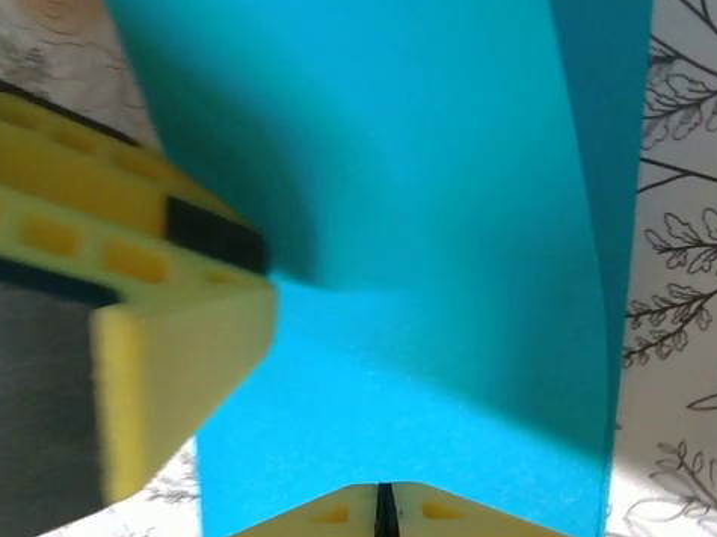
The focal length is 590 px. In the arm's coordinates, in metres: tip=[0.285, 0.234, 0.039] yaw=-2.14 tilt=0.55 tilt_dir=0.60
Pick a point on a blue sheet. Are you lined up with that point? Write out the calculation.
Blue sheet: at (360, 77)
Spot straight below the gripper: (449, 439)
Error right in the image: about -0.016 m
Error up in the image: about 0.068 m
Image right, in the arm's axes = (cos(yaw), sin(yaw)) = (cos(-2.14), sin(-2.14)) = (-0.539, -0.842)
Image up, in the arm's axes = (-sin(yaw), cos(yaw)) = (0.842, -0.539)
Move = error right * image right + error up * image up = -0.016 * (-0.539, -0.842) + 0.068 * (0.842, -0.539) = (0.066, -0.023) m
New position = tip + move = (0.285, 0.234) + (0.066, -0.023) = (0.351, 0.211) m
Length of the move = sqrt(0.066^2 + (-0.023)^2) = 0.070 m
Lined up (within 0.02 m)? 0.070 >= 0.02, so no
